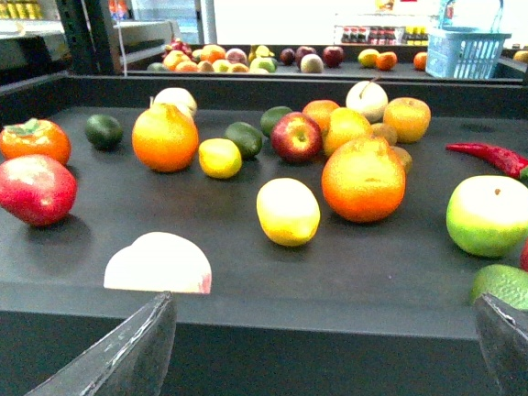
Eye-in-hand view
- After rotating the frame by 180°, which direction from the big orange at 363,180, left or right, would you look to find the smaller yellow fruit at 220,159?
- Right.
- A person facing the same way as the camera: which side of the smaller yellow fruit at 220,159 is the big orange at 363,180 on for them, left or right?
- Right.
